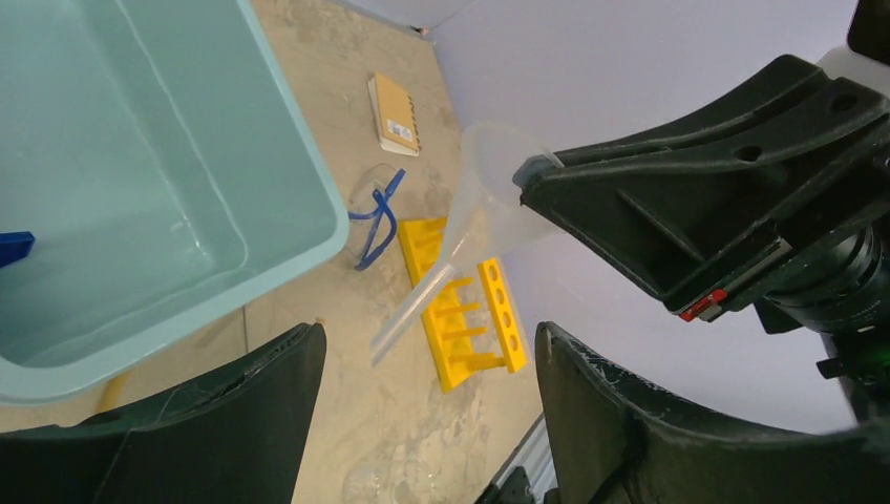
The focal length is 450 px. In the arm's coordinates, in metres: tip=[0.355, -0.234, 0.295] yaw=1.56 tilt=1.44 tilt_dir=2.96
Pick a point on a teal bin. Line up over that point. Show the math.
Teal bin: at (168, 188)
Going straight down, the gripper lands at: (102, 420)
Offset right in the image ≈ -0.017 m (measured parallel to the ground, though from here the point appears right of the landing spot)
Offset up in the image ≈ 0.178 m
Image right, in the arm's axes = (cos(yaw), sin(yaw)) = (cos(1.56), sin(1.56)) = (0.011, 1.000)
Image up, in the arm's axes = (-sin(yaw), cos(yaw)) = (-1.000, 0.011)
Move = offset right × image right + offset up × image up = -0.017 × (0.011, 1.000) + 0.178 × (-1.000, 0.011) = (-0.178, -0.015) m
New position = tip + move = (0.355, -0.234) + (-0.178, -0.015) = (0.177, -0.249) m
Distance to move = √((-0.178)² + (-0.015)²) = 0.179 m
Lined up already (within 0.02 m)? 0.179 ≥ 0.02, so no
